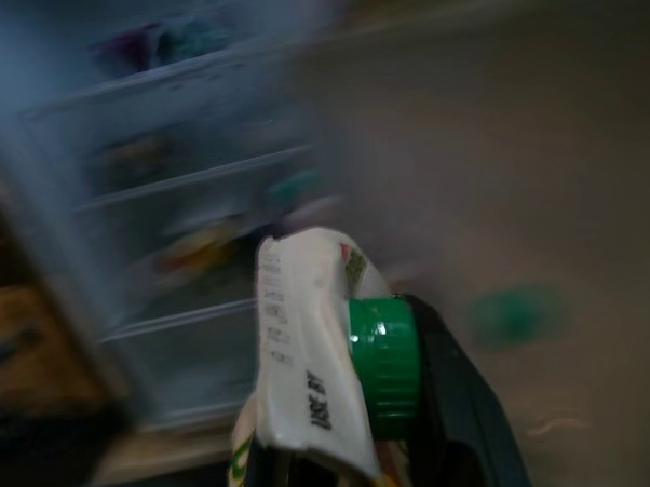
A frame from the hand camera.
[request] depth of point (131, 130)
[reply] 871 mm
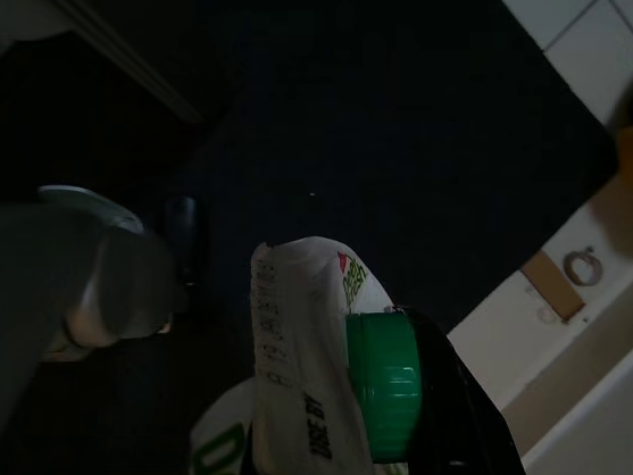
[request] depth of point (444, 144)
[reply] 681 mm
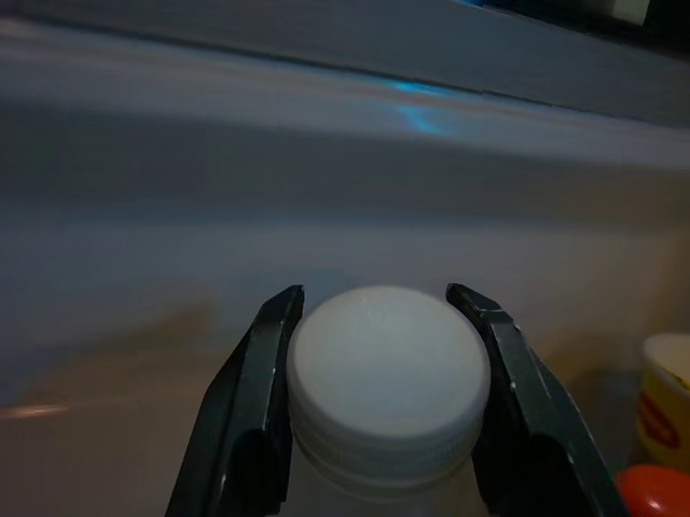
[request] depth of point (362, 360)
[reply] 75 mm
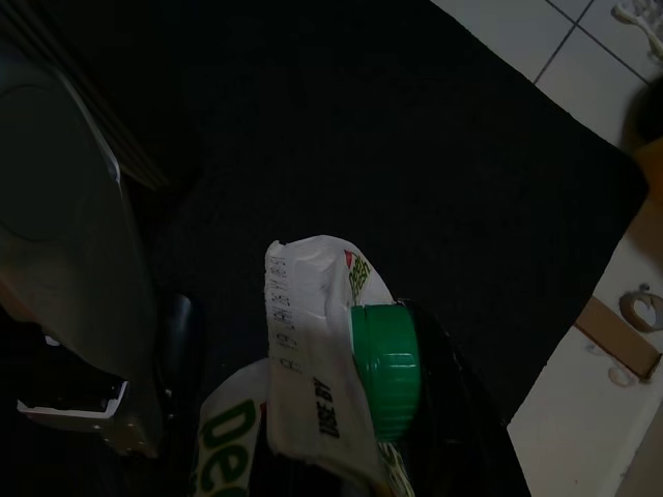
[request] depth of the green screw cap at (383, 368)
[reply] 68 mm
